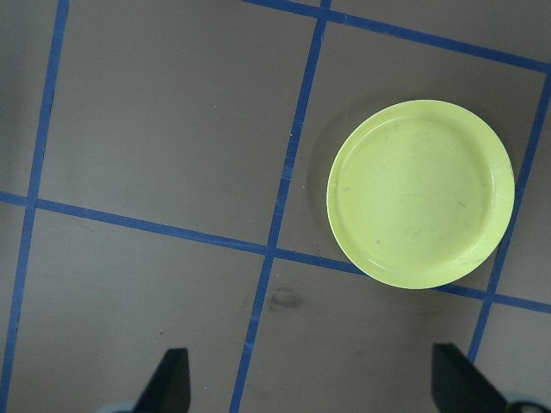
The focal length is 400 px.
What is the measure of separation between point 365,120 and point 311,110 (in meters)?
0.055

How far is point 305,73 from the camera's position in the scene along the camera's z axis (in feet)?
1.267

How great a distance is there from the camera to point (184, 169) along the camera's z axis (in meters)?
0.395

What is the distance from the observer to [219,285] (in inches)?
16.17

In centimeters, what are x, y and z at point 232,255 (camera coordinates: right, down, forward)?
(-4.7, 5.0, 40.7)

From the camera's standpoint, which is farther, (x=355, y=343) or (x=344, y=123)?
(x=355, y=343)

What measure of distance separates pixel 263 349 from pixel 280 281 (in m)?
0.076

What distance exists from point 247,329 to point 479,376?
1.054ft

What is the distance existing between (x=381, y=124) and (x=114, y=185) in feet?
0.887

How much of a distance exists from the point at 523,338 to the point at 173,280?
37.8 cm

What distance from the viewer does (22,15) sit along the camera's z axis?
1.224ft

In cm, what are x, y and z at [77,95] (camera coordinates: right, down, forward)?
(-19.5, -10.7, 38.3)

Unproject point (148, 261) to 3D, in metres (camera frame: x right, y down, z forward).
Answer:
(-0.133, 0.056, 0.406)

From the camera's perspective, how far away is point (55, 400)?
42.3 cm

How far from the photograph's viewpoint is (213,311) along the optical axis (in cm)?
41.4

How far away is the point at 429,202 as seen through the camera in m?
0.401

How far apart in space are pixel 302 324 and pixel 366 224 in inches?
4.93

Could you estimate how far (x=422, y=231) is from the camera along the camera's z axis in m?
0.405

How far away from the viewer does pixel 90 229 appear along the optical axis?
1.313 feet

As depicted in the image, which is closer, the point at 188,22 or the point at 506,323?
the point at 188,22

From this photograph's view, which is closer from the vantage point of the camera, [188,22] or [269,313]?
[188,22]
